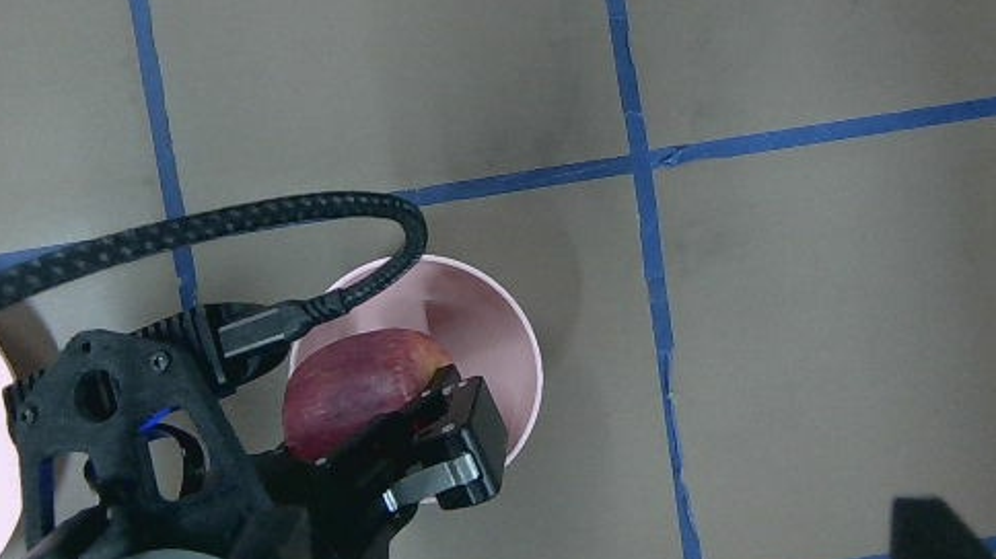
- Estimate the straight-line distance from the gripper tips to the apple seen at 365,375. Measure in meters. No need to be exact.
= 0.23
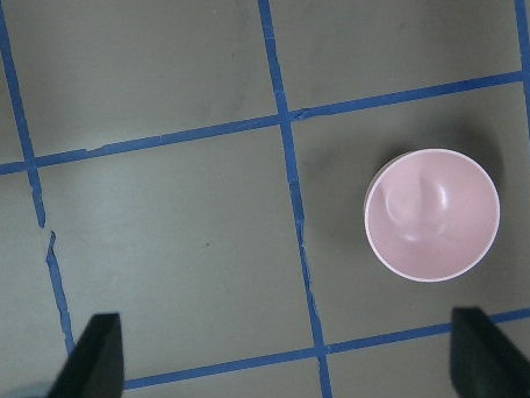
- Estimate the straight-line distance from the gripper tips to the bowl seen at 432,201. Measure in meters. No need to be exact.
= 0.40
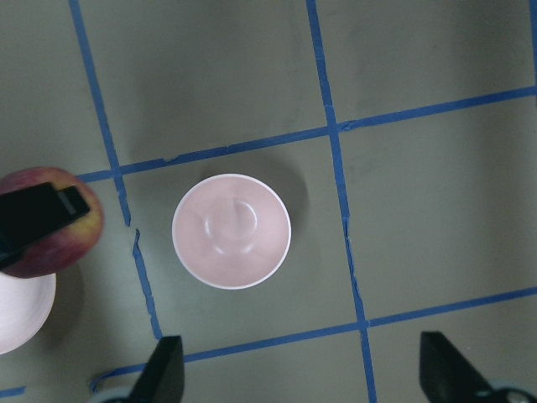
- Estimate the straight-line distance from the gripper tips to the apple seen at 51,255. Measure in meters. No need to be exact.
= 0.22
